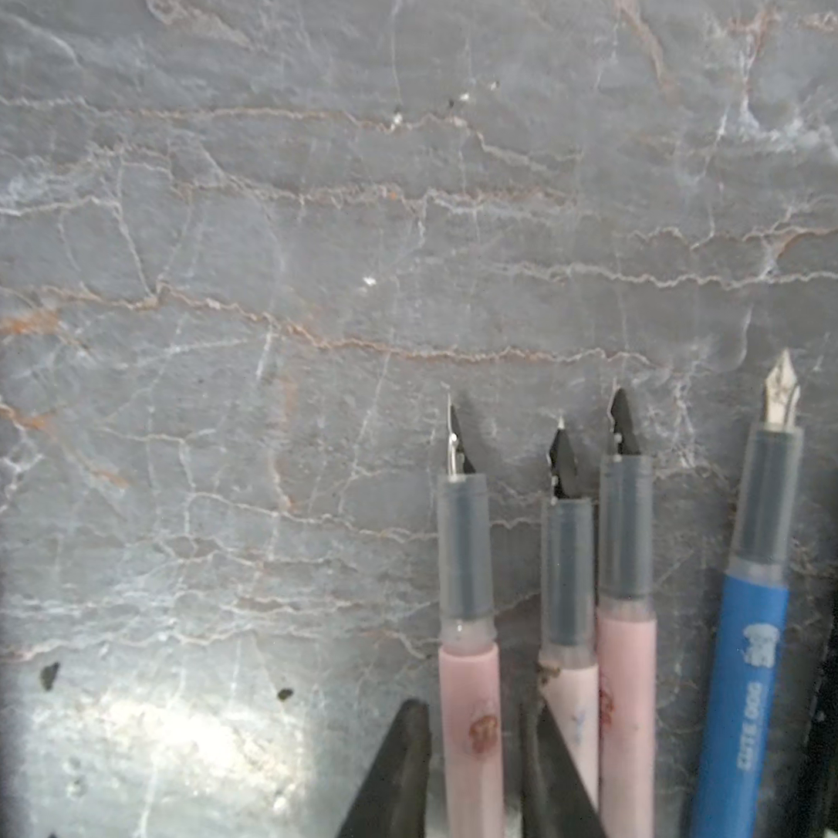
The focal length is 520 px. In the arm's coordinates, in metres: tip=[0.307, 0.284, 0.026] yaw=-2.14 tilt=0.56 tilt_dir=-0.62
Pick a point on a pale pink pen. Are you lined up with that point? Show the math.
Pale pink pen: at (624, 574)
Spot straight below the gripper: (467, 722)
Offset right in the picture ~ 0.031 m
Offset up in the picture ~ 0.026 m
Picture right, in the arm's axes = (cos(yaw), sin(yaw)) = (cos(-2.14), sin(-2.14)) = (-0.539, -0.842)
Picture up, in the arm's axes = (-sin(yaw), cos(yaw)) = (0.842, -0.539)
Move = offset right * picture right + offset up * picture up = 0.031 * (-0.539, -0.842) + 0.026 * (0.842, -0.539) = (0.005, -0.040) m
Goal = tip + move = (0.307, 0.284) + (0.005, -0.040) = (0.312, 0.244) m
Length of the move = sqrt(0.005**2 + (-0.040)**2) = 0.040 m
Lined up (within 0.02 m)? 0.040 >= 0.02, so no
